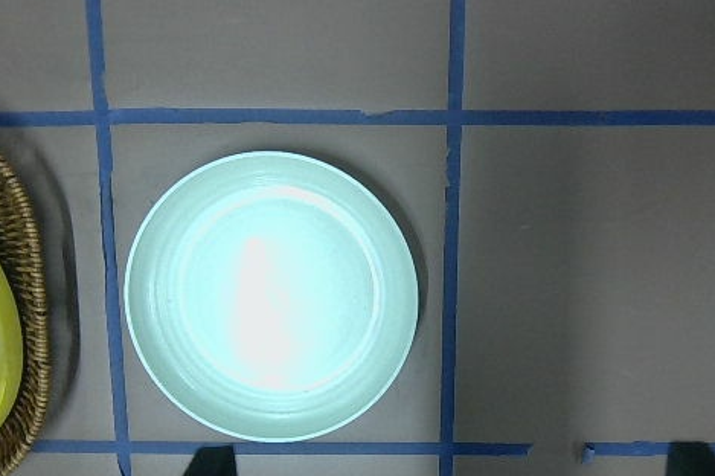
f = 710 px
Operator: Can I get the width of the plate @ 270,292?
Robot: 19.8cm
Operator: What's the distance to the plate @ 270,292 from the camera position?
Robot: 49.5cm
